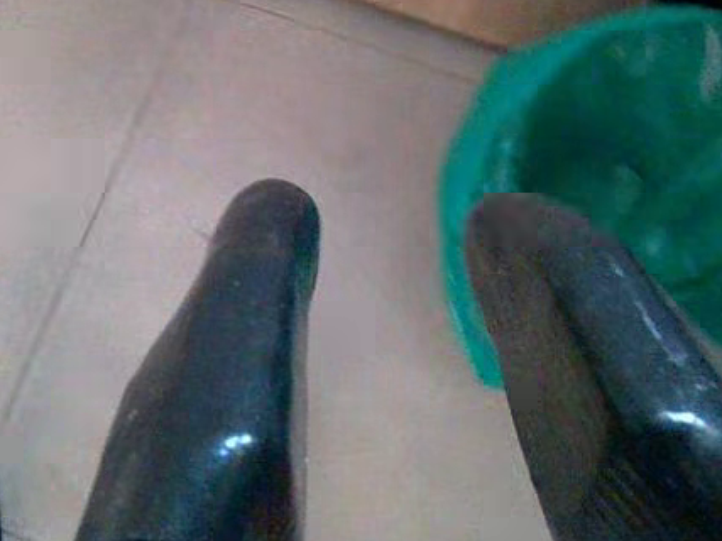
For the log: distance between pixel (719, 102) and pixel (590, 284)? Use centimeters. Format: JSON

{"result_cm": 49.8}

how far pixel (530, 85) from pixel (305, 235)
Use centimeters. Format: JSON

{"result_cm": 41.5}

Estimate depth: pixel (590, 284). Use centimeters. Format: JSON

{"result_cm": 7.0}

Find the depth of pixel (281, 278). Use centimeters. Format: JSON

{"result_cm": 7.1}

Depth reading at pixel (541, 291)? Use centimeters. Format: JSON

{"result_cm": 7.5}

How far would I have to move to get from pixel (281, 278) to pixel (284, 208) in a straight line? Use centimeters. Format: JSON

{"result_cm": 1.8}

